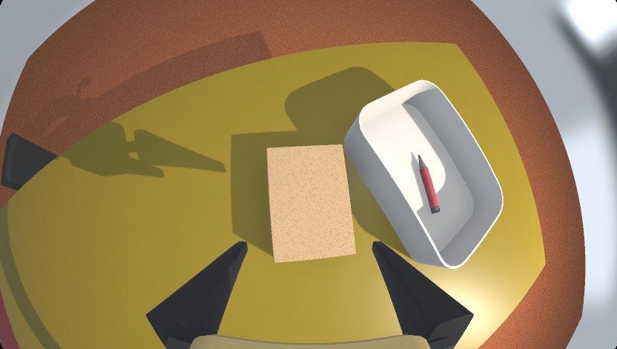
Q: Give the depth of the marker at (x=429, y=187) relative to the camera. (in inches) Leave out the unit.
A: 11.3
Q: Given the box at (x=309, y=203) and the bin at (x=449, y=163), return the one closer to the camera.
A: box
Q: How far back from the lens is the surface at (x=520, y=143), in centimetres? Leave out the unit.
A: 156.0
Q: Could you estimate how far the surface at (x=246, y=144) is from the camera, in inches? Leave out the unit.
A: 11.4
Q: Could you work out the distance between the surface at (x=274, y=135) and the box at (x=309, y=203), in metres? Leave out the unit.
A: 0.115
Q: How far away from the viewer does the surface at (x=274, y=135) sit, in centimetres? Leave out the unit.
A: 29.7
